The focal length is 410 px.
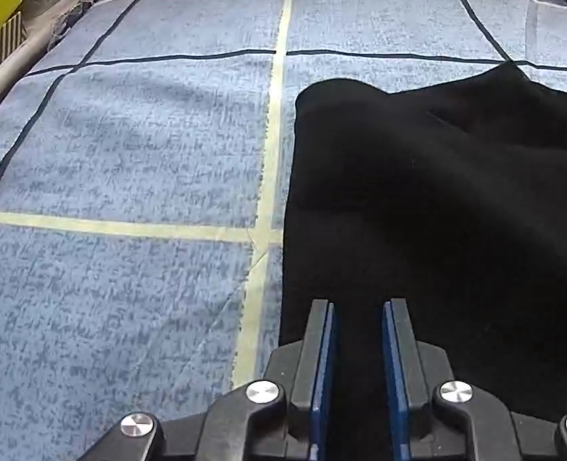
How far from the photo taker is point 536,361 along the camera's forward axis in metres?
0.115

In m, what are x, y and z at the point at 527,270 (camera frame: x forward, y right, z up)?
(0.126, 0.084, -0.015)

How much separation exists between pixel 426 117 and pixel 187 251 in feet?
0.399

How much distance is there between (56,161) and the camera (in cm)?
20.3

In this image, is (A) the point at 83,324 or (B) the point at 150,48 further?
(B) the point at 150,48

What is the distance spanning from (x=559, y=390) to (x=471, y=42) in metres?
0.267

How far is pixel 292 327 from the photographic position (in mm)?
133

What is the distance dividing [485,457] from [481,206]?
103 mm

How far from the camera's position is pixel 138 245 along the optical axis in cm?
16.7

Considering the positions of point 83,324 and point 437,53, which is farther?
point 437,53

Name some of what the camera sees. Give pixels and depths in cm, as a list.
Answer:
- blue checked cloth (114, 159): 20.3 cm

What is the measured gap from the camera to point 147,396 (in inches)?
4.95

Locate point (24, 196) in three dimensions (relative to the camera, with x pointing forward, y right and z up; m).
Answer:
(0.189, -0.139, 0.015)

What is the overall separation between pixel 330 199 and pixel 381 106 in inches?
2.04

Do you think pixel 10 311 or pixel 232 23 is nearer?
pixel 10 311

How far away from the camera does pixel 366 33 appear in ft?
0.936

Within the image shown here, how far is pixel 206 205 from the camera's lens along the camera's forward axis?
0.179m

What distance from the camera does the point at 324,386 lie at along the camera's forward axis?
0.085 m
